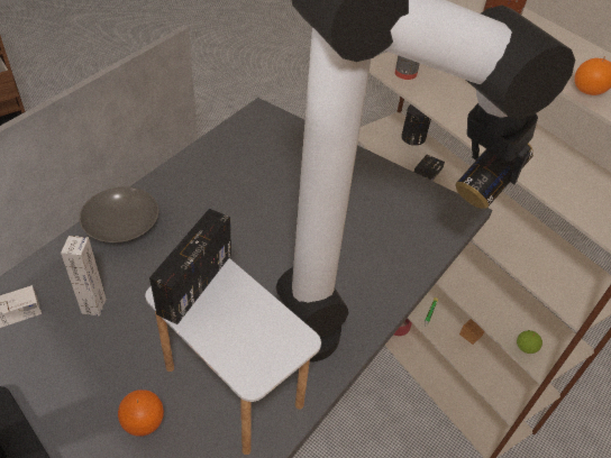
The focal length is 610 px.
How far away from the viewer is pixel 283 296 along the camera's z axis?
1092mm

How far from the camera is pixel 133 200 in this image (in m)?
1.39

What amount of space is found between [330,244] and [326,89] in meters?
0.28

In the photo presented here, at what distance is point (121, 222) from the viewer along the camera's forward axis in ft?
4.42

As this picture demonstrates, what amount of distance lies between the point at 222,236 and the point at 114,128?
0.88 metres

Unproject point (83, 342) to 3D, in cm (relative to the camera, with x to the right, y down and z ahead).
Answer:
(-42.3, 21.7, 112.9)

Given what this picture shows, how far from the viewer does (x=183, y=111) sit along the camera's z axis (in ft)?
6.25

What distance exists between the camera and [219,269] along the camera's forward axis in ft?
3.28

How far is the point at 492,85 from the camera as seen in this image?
746 millimetres

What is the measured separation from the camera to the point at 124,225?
134.4 centimetres

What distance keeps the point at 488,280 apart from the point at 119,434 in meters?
1.23

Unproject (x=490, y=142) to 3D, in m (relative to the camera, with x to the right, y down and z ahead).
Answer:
(0.264, -0.125, 0.921)

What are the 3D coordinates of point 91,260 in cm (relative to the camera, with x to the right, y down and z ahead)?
(-39.5, 5.9, 109.8)

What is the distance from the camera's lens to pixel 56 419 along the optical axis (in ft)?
3.34

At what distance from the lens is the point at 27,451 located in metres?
0.96
